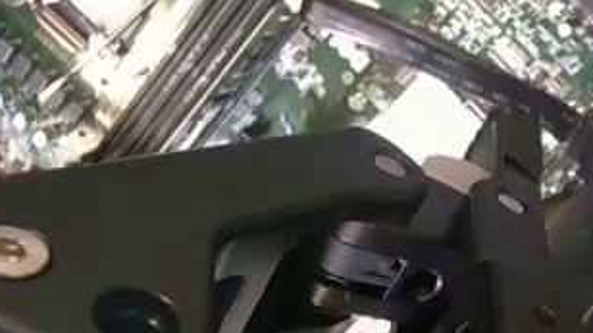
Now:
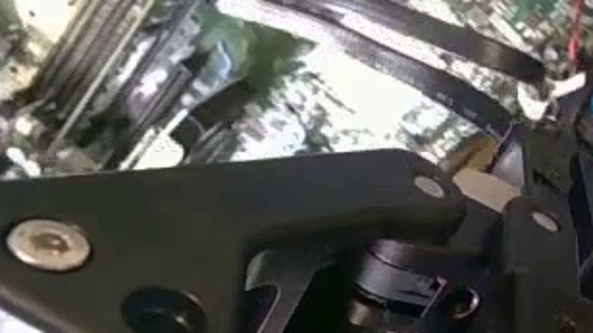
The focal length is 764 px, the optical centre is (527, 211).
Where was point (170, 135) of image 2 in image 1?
hidden
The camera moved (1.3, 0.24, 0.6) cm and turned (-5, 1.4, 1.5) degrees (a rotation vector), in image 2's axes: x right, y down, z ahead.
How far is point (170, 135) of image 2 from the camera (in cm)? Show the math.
In image 1: hidden, so can't triangulate
Depth ≈ 27.8 cm
